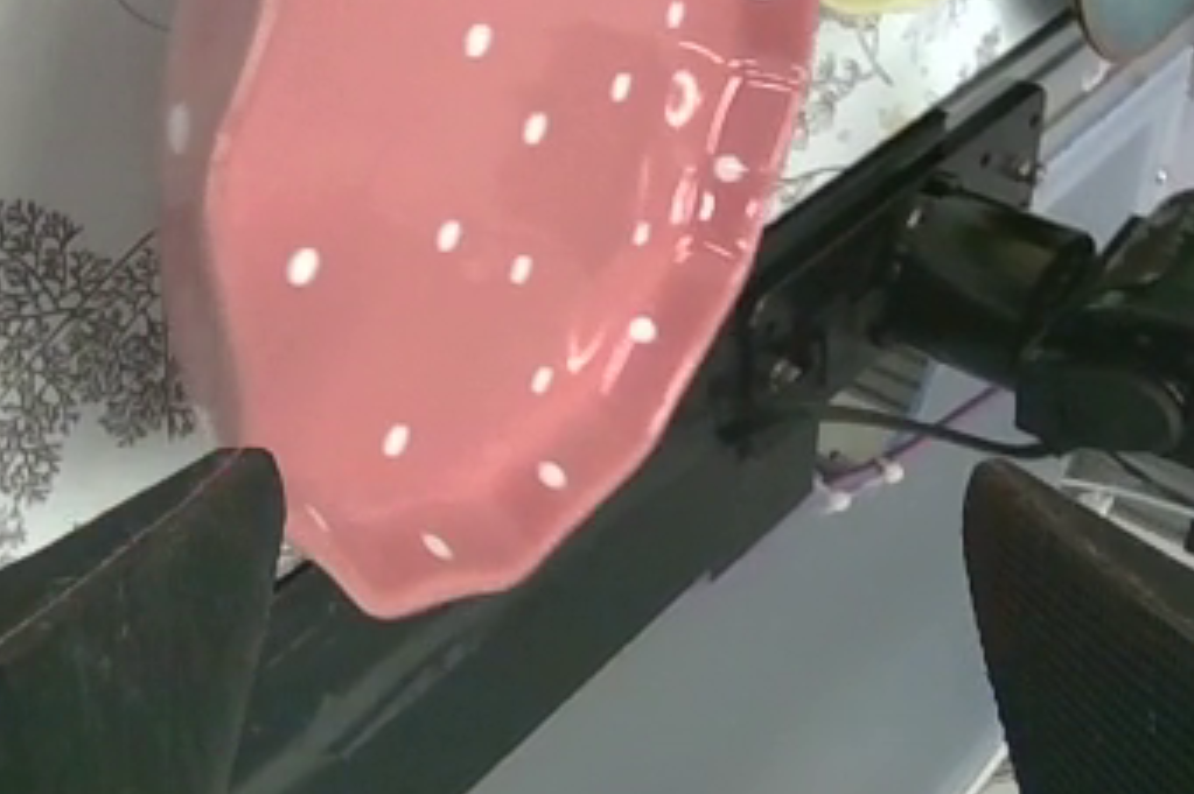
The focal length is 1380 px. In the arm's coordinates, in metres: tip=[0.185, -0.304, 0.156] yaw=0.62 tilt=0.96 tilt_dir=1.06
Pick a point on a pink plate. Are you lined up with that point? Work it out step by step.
Pink plate: pixel (491, 54)
Where the gripper would land if it went straight down: (210, 295)
Offset right in the image ≈ 0.080 m
Offset up in the image ≈ 0.008 m
Image right, in the arm's axes = (cos(yaw), sin(yaw)) = (cos(0.62), sin(0.62)) = (0.814, 0.581)
Image up, in the arm's axes = (-sin(yaw), cos(yaw)) = (-0.581, 0.814)
Move = offset right · image right + offset up · image up = 0.080 · (0.814, 0.581) + 0.008 · (-0.581, 0.814) = (0.060, 0.053) m
Goal = tip + move = (0.185, -0.304) + (0.060, 0.053) = (0.245, -0.251) m
Distance to move = √(0.060² + 0.053²) = 0.080 m
Lined up (within 0.02 m)? 0.080 ≥ 0.02, so no
